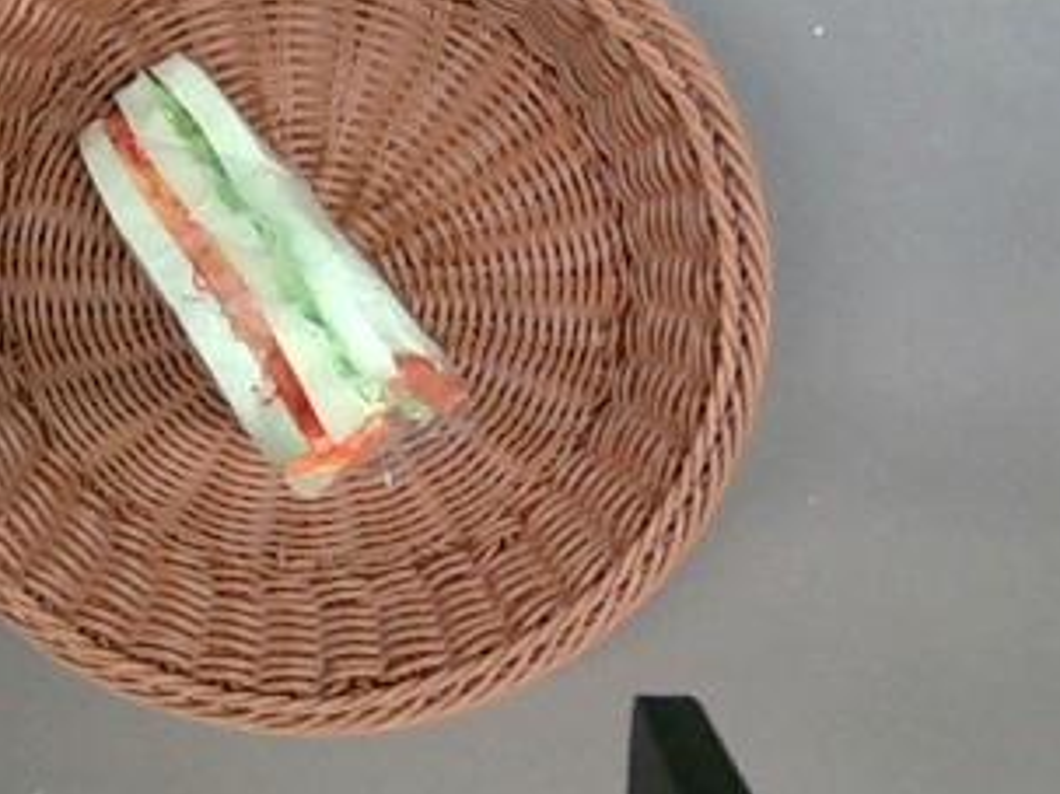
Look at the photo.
**If the robot must push one through a tight opening, which is the riskier choice, the sandwich or the reddish-brown wicker basket at (498, 106)?**
the reddish-brown wicker basket

**Which would take less wrapping paper to cover completely, the reddish-brown wicker basket at (498, 106) or the sandwich?**
the sandwich

